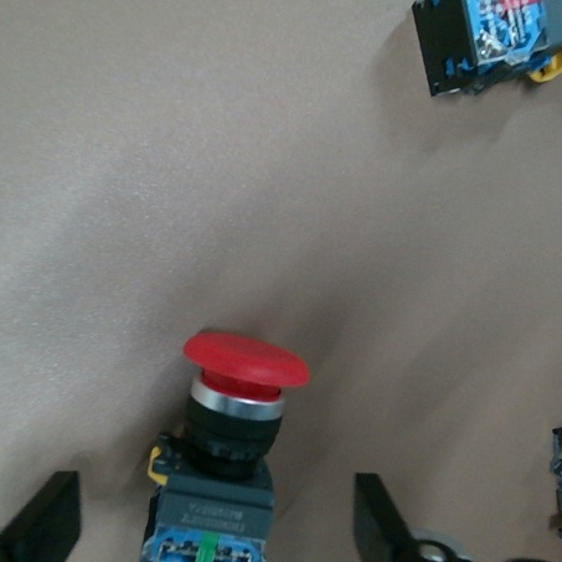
Estimate the straight-line distance from the gripper tips to the red-capped button at x=242, y=366.
(A) 0.056 metres
(B) 0.085 metres
(C) 0.130 metres
(D) 0.199 metres
A
